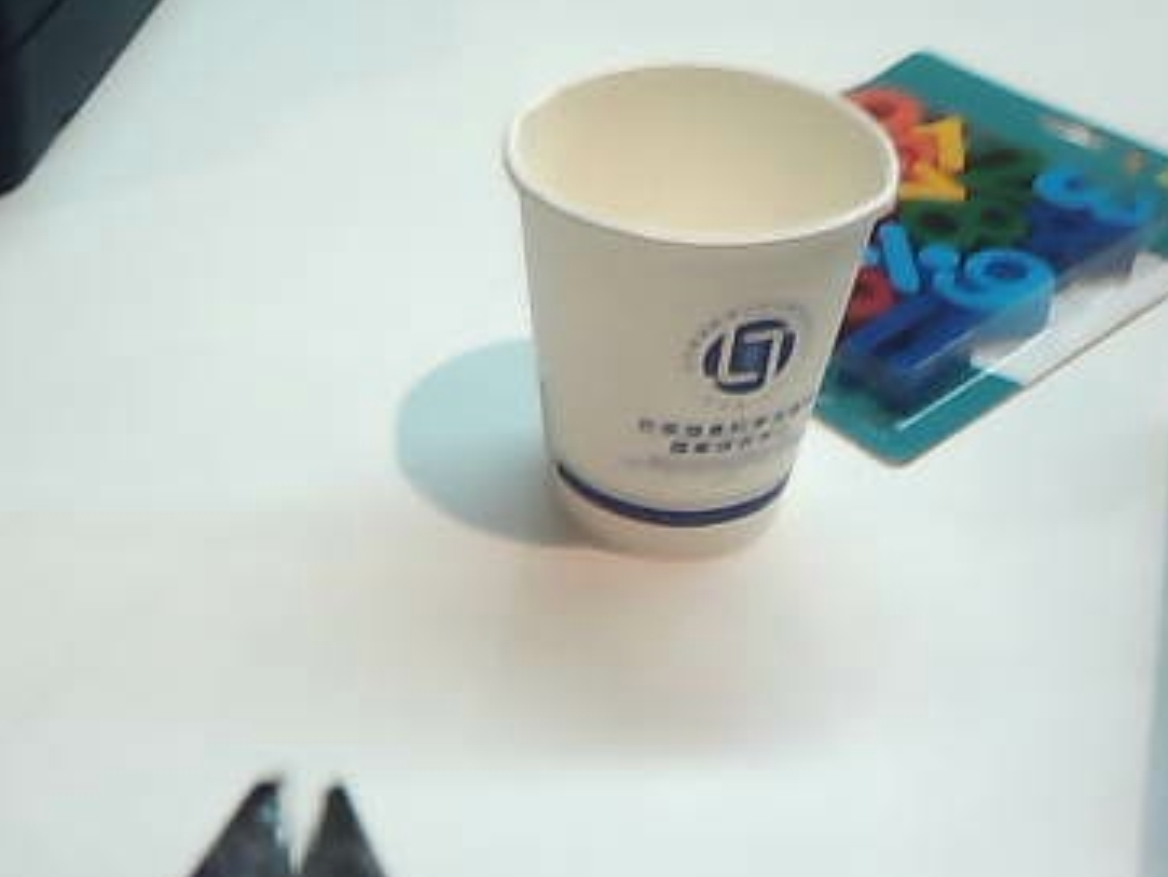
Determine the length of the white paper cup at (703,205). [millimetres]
100
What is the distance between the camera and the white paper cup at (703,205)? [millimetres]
323
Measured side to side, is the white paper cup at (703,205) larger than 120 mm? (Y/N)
N
